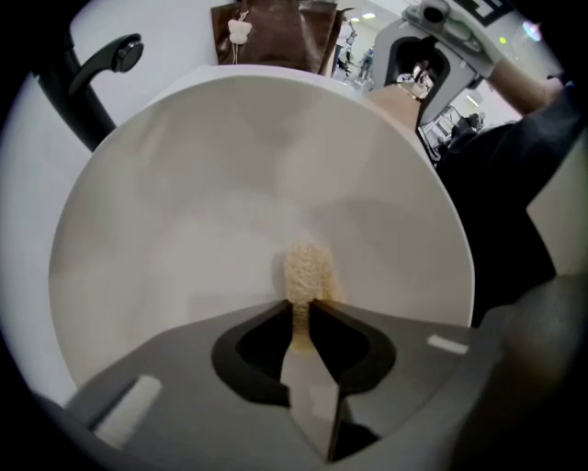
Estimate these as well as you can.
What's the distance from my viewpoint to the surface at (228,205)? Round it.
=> around 5 in
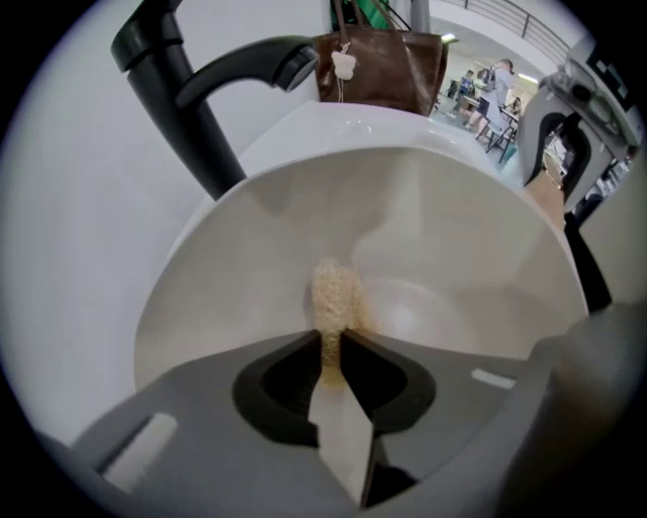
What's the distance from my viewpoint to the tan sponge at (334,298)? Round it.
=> around 4 in
